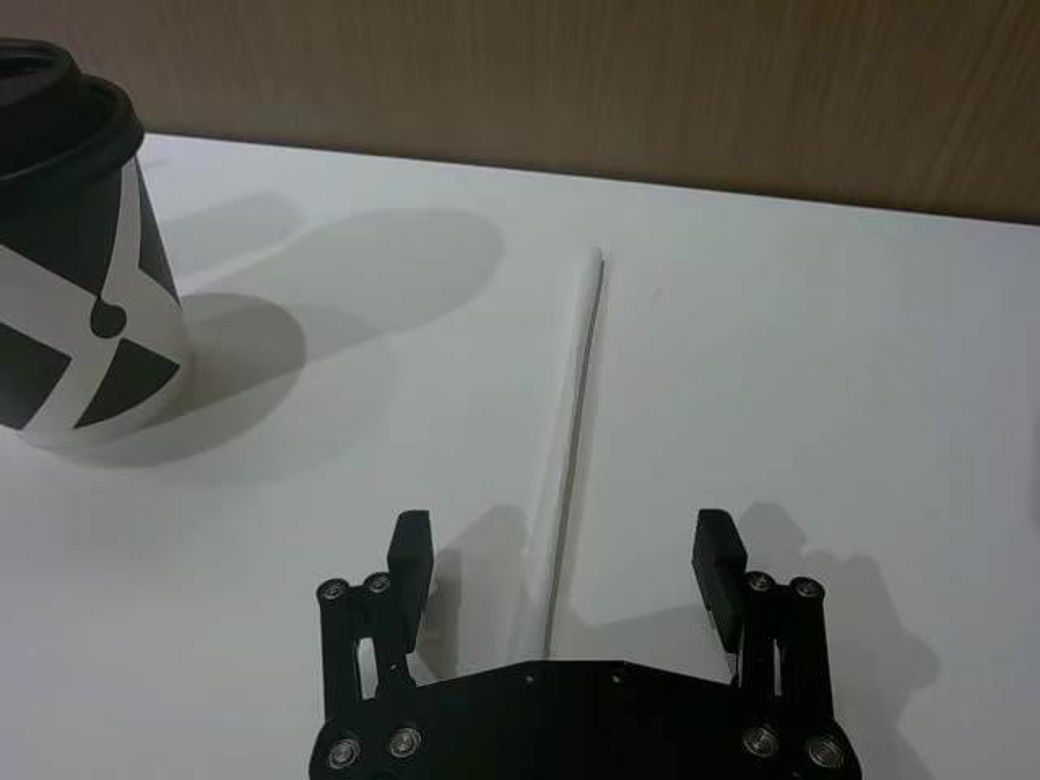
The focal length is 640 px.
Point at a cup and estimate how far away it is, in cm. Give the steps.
Location: (91, 324)
Edges: (95, 78), (95, 441)
Apparent size = 441 − 78 = 363 px
Actual size ≈ 11.0 cm
Distance = focal length × actual size / apparent size = 640 × 11.0 / 363 = 19.4 cm
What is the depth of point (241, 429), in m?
0.220
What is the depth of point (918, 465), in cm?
21.0
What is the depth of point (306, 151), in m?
0.376
